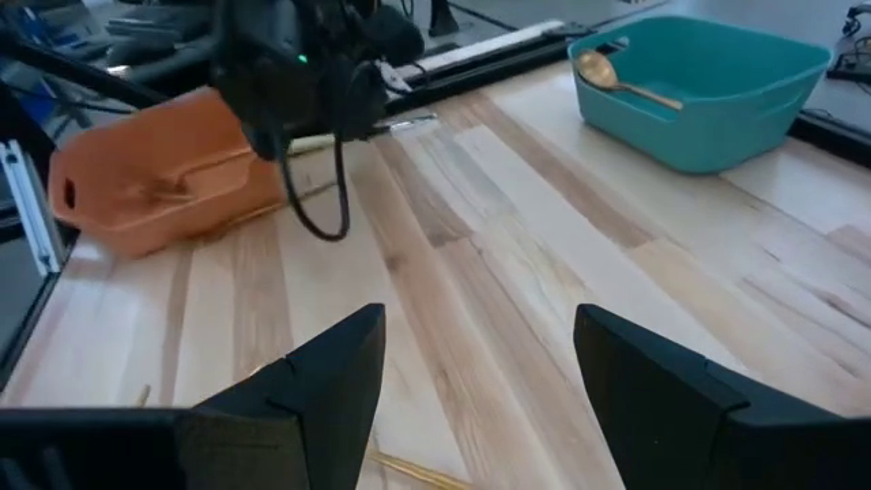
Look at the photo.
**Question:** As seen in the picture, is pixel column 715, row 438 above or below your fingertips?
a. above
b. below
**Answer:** b.

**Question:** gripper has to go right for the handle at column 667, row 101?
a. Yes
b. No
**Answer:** a.

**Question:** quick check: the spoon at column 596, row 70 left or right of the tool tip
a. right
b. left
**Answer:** a.

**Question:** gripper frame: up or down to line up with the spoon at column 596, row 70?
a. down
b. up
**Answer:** b.

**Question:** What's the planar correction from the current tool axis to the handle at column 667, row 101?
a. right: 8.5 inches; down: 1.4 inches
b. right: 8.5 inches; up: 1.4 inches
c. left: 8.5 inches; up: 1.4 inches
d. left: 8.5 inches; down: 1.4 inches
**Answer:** b.

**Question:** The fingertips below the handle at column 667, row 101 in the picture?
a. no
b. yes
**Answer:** b.

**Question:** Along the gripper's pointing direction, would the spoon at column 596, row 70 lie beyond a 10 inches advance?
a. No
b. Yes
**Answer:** b.

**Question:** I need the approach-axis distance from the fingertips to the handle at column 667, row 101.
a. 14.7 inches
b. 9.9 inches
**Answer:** a.

